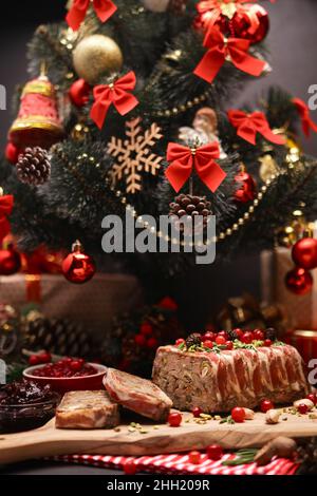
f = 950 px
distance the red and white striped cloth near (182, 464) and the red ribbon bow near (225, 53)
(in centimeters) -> About 50.5 centimeters.
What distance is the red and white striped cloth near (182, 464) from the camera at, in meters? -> About 0.945 meters.
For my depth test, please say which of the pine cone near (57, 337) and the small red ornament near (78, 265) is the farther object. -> The pine cone.
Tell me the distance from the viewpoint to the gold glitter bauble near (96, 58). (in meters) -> About 1.190 meters.
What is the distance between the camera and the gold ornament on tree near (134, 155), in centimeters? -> About 117.6 centimeters.
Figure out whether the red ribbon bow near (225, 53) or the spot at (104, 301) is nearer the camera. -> The red ribbon bow near (225, 53).
